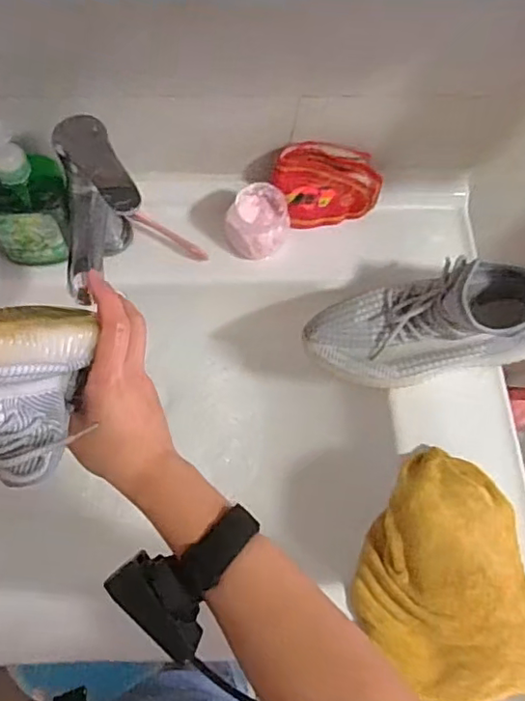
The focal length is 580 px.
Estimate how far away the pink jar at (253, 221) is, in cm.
61.0
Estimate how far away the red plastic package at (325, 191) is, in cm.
61.0
